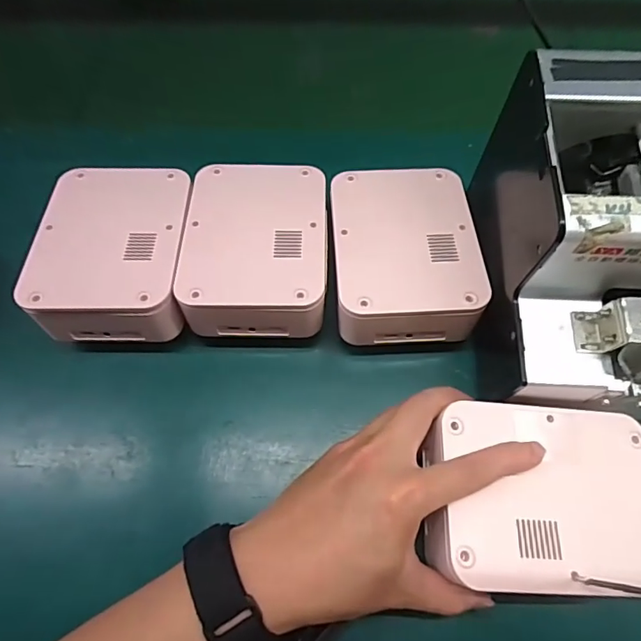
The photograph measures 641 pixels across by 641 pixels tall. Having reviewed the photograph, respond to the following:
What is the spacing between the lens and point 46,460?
32.8cm

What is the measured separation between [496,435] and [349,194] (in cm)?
19.2

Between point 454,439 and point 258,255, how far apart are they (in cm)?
16.9

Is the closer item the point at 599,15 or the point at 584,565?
the point at 584,565

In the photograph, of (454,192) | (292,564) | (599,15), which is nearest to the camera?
(292,564)

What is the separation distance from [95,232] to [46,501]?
18.2cm

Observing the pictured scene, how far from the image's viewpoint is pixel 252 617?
22.6 cm

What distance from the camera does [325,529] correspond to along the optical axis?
24.1 centimetres

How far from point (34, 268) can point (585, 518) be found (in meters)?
0.362

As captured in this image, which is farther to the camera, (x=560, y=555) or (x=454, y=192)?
(x=454, y=192)

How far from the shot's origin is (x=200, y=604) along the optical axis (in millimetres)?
229

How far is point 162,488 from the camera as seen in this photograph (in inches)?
12.72

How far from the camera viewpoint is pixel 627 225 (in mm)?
227

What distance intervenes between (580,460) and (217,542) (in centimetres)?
20.9

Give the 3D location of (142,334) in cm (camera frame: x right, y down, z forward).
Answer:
(-12.0, 1.0, 32.8)

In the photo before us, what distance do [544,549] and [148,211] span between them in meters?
0.323

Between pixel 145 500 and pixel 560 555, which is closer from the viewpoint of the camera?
pixel 560 555

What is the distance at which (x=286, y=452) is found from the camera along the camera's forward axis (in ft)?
1.087

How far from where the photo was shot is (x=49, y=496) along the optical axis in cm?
32.2

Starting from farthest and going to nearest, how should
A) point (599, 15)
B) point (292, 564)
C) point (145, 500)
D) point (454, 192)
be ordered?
point (599, 15)
point (454, 192)
point (145, 500)
point (292, 564)

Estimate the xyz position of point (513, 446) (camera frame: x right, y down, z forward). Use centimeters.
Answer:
(10.5, 6.9, 26.4)

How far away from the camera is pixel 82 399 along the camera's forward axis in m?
0.352

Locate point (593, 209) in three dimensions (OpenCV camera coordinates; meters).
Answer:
(0.130, -0.053, 0.230)
